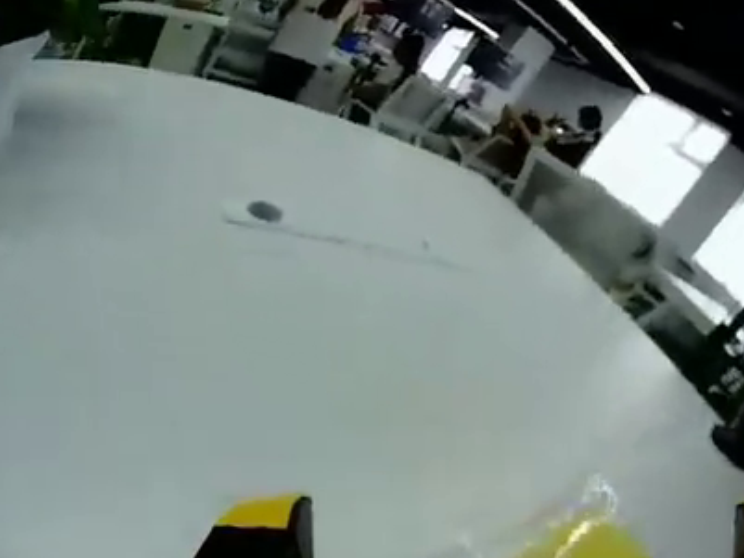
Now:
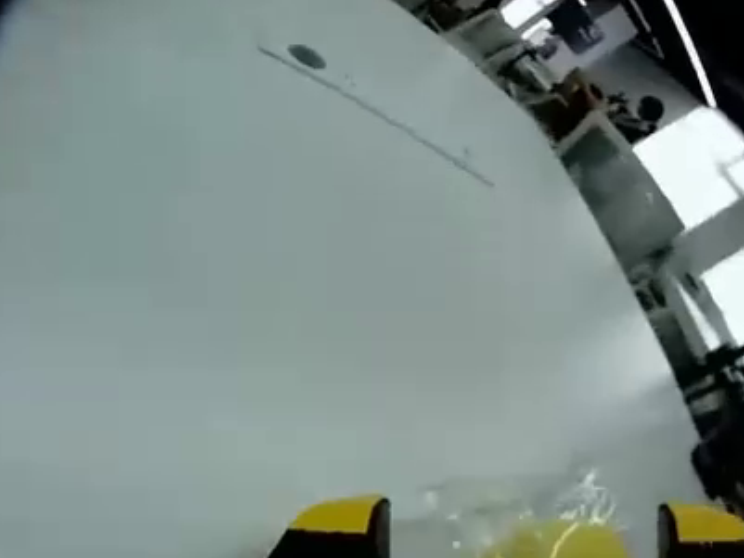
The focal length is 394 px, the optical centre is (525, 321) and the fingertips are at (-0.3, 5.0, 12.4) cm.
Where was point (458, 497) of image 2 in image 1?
[482, 530]
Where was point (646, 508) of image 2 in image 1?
[669, 496]
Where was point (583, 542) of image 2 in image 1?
[587, 535]
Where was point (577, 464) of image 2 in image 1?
[586, 475]
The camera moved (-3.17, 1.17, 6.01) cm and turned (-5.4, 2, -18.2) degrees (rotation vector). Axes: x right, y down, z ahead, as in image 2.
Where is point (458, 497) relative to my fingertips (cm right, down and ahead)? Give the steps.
In image 1: (482, 530)
Lens distortion: too large to triangulate
Estimated depth ≈ 16.7 cm
Right of the camera ≈ -3.1 cm
Down from the camera ≈ 8.1 cm
Offset = (right, down, depth) - fingertips = (-3.1, 8.1, 16.7) - (-0.3, 5.0, 12.4) = (-2.8, 3.1, 4.3) cm
Would the fingertips close on that exact spot? no
